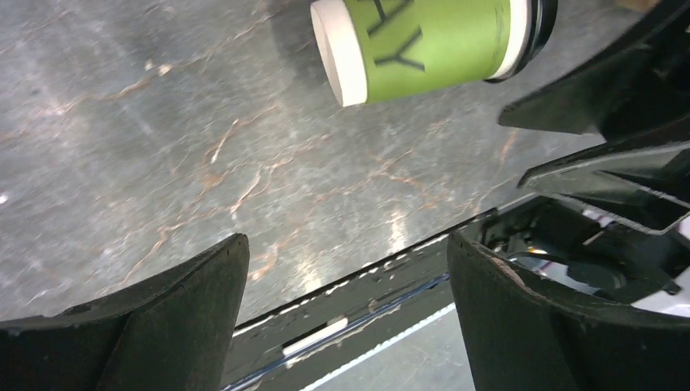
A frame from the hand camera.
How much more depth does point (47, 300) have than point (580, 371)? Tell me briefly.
Close to 15.7 centimeters.
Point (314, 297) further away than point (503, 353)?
Yes.
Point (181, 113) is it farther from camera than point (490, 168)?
No.
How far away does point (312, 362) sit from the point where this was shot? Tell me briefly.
That's 36.2 centimeters.
